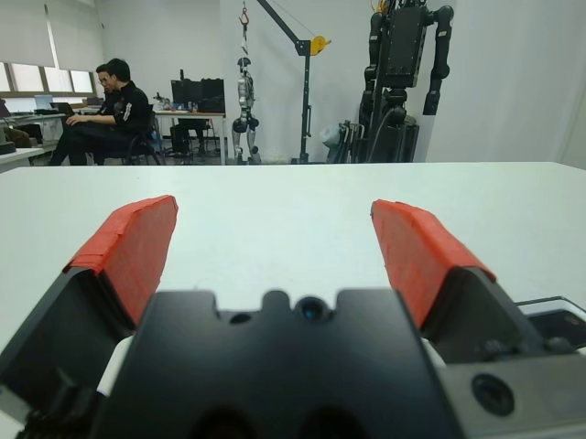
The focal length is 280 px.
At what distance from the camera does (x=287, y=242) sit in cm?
32.2

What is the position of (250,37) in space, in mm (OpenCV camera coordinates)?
(-209, -1598, 2284)

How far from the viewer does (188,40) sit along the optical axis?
3556 mm

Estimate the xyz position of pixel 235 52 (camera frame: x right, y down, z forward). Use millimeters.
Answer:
(-341, -1523, 2358)

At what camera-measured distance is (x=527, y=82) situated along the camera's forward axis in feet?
5.188

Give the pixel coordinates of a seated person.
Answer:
(105,110)

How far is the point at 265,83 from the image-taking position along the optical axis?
2405 mm

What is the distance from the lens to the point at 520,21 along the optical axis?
1.498 metres

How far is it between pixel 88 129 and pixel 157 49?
83.66 inches

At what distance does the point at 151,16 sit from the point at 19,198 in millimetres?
4227

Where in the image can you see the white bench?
(276, 196)

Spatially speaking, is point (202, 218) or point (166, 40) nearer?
point (202, 218)

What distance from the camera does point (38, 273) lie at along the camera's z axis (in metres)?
0.251

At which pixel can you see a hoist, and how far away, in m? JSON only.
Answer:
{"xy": [303, 48], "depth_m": 2.162}

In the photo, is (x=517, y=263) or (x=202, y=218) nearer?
(x=517, y=263)

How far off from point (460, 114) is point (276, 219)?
1929 mm

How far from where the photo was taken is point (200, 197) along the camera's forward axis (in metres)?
0.483

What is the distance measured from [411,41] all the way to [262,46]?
1.340m

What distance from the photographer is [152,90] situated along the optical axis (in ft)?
12.500

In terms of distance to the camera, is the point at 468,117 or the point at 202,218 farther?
the point at 468,117
